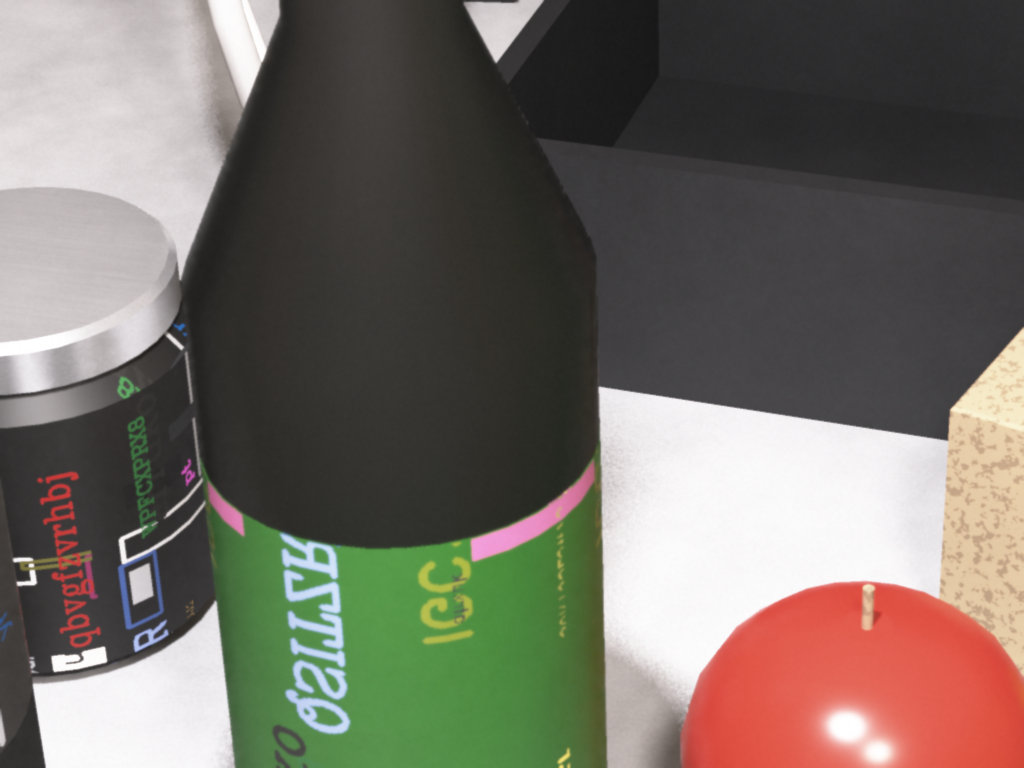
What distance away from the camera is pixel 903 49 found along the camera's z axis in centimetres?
94.9

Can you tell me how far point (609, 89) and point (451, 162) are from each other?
45.1cm

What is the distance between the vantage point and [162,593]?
2.343 ft

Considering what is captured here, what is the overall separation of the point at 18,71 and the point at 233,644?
513 mm

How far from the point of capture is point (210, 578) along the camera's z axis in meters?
0.733

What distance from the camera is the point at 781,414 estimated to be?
808mm

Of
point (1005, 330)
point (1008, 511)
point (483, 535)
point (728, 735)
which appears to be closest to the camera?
point (483, 535)

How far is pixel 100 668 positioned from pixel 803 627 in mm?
203

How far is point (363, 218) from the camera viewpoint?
481 mm

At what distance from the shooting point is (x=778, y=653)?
0.604 m

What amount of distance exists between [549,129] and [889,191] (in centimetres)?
14.3

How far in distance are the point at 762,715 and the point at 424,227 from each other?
0.165 meters

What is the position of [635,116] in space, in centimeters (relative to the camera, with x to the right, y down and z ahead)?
(4.2, -9.1, 96.0)

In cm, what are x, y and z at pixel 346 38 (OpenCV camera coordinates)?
(-2.8, -5.8, 47.5)

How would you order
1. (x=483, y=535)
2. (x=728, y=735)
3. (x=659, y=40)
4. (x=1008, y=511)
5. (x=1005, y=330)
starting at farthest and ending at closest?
1. (x=659, y=40)
2. (x=1005, y=330)
3. (x=1008, y=511)
4. (x=728, y=735)
5. (x=483, y=535)

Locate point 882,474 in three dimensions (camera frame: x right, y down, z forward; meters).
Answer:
(0.102, 0.025, 0.781)

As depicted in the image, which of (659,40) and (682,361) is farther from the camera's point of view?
(659,40)

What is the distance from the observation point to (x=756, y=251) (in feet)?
2.565

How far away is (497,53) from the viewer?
1.011 metres

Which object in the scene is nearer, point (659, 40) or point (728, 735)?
point (728, 735)

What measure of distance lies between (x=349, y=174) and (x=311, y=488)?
0.059 metres

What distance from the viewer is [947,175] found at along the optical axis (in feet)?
3.010
